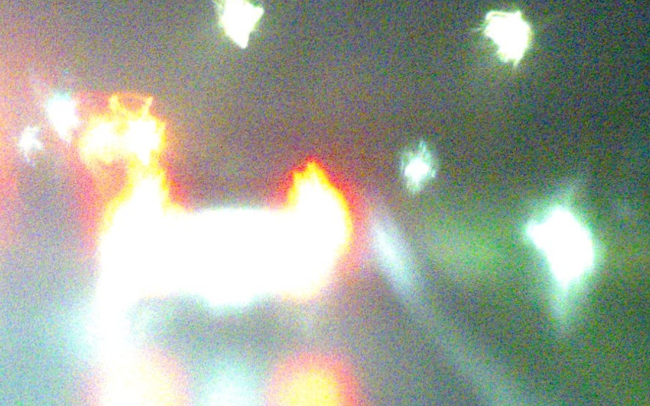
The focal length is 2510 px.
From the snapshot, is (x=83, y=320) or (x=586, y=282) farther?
(x=586, y=282)

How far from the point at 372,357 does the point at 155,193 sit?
1954mm

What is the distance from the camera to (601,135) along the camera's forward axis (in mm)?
47334

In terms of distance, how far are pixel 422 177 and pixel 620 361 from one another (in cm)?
3753

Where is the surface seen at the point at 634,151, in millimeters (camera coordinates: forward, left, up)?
(47182, -5831, 952)

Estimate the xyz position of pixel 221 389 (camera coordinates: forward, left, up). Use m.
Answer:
(18.03, 0.74, -1.33)

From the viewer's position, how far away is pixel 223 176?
18275 mm

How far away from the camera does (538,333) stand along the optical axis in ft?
70.1

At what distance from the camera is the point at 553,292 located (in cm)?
2118

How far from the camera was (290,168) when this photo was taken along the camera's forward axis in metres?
18.3

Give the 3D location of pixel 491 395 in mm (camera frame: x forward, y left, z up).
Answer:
(15756, -1044, -1201)

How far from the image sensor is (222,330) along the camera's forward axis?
18.0m

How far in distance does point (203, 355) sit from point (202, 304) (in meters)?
0.37

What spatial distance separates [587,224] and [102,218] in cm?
500

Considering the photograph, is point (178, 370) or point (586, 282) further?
point (586, 282)

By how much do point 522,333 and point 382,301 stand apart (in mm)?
4030

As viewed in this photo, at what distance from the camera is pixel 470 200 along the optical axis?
55828 millimetres

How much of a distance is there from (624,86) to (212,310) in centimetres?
3084

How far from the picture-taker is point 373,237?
18.1m

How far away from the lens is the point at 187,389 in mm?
18023
